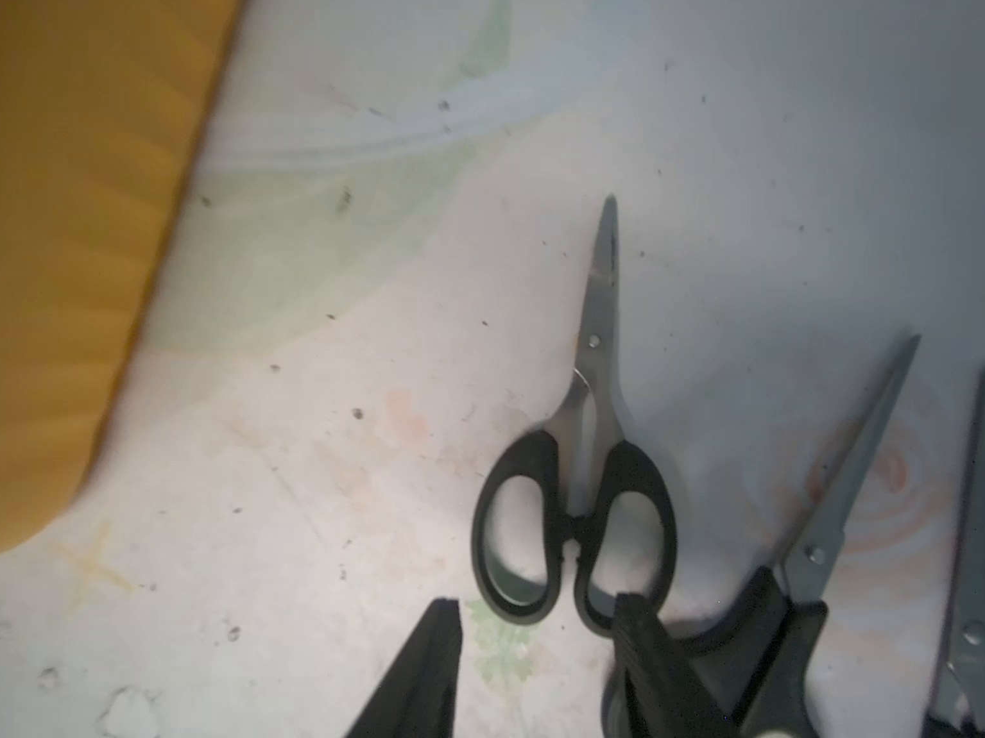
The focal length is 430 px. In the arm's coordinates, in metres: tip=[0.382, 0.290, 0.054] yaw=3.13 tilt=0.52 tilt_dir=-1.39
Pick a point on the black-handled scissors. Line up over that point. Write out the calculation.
Black-handled scissors: at (539, 456)
Going straight down, the gripper lands at: (537, 548)
Gap right in the image ≈ 0.000 m
Gap up in the image ≈ 0.026 m
Image right, in the arm's axes = (cos(yaw), sin(yaw)) = (cos(3.13), sin(3.13)) = (-1.000, 0.012)
Image up, in the arm's axes = (-sin(yaw), cos(yaw)) = (-0.012, -1.000)
Move = gap right × image right + gap up × image up = 0.000 × (-1.000, 0.012) + 0.026 × (-0.012, -1.000) = (0.000, -0.026) m
New position = tip + move = (0.382, 0.290) + (0.000, -0.026) = (0.382, 0.264) m
Distance to move = √(0.000² + (-0.026)²) = 0.026 m
Lined up already (within 0.02 m)? 0.026 ≥ 0.02, so no
